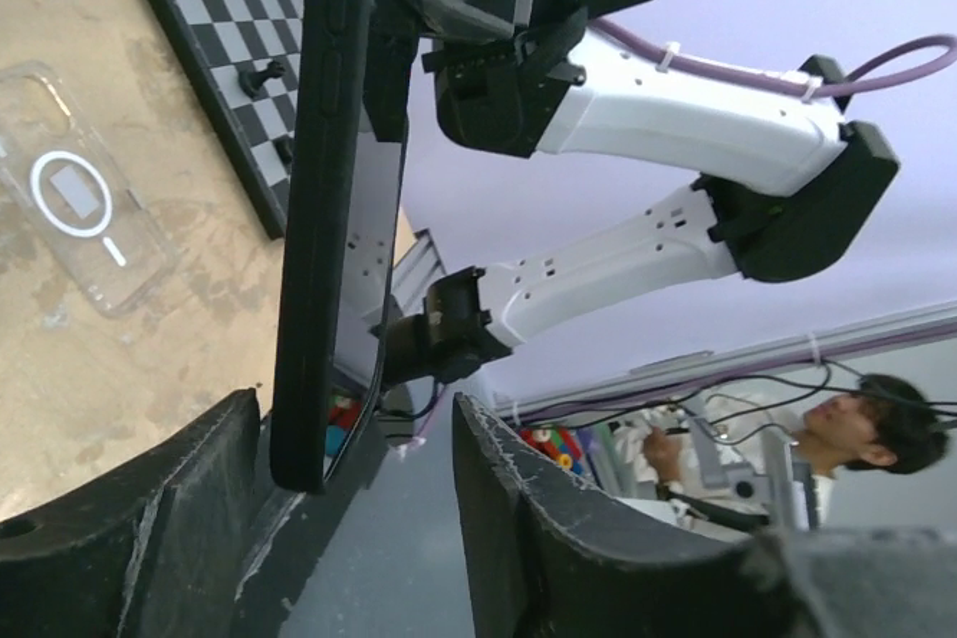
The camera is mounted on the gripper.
Figure out the distance from the fingertips to the phone at column 312, row 236. Use a full sentence. Answer: The distance from the fingertips to the phone at column 312, row 236 is 1.9 inches.
